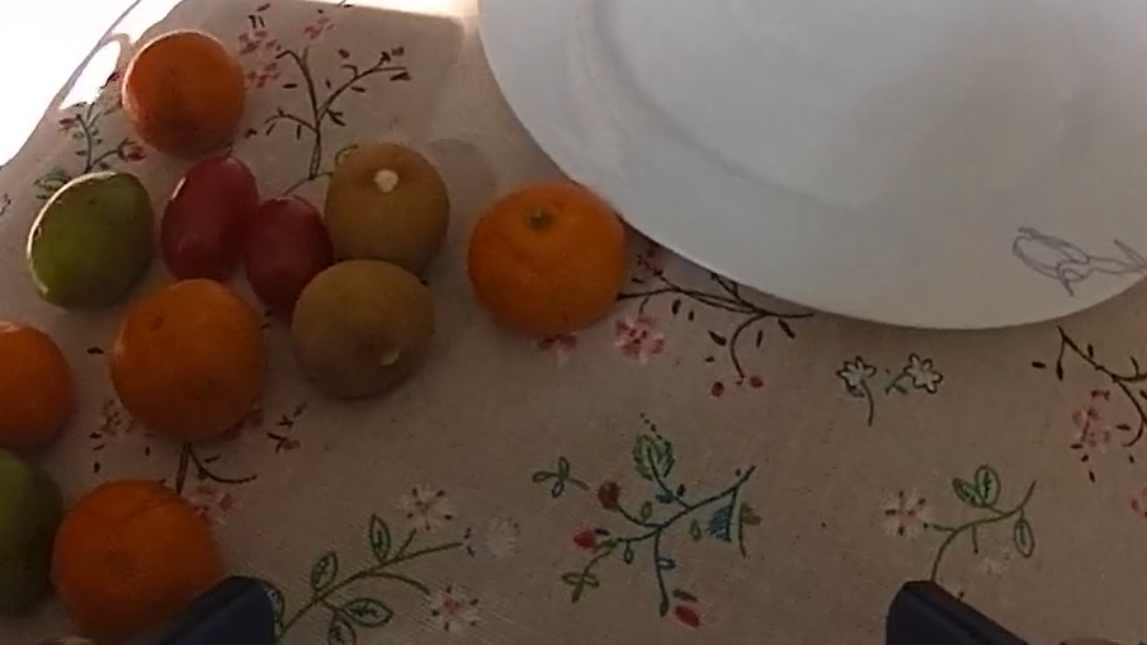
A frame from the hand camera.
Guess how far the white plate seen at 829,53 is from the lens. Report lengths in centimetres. 23.9
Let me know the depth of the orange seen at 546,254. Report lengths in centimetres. 18.3
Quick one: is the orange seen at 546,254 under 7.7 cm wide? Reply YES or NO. YES
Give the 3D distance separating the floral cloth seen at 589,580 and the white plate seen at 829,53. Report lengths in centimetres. 15.4
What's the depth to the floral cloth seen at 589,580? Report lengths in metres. 0.173
